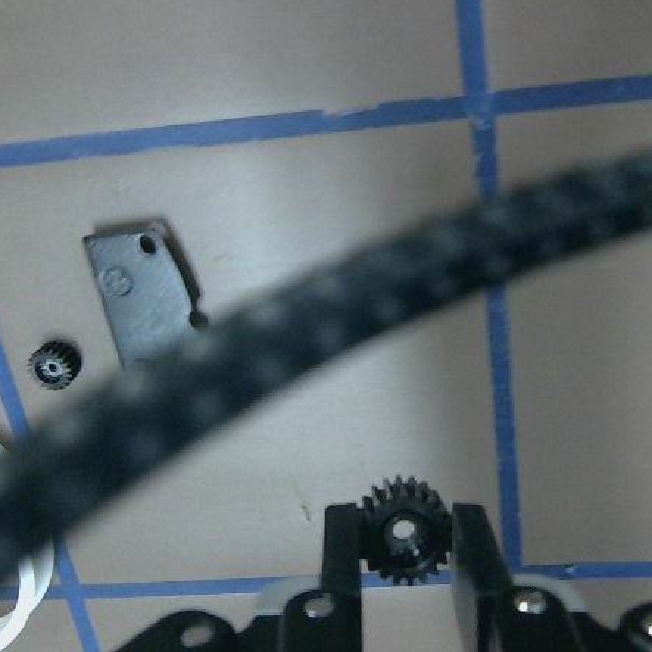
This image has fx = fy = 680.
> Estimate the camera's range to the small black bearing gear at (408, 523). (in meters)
around 0.147 m
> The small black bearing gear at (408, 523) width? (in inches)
around 0.7 in
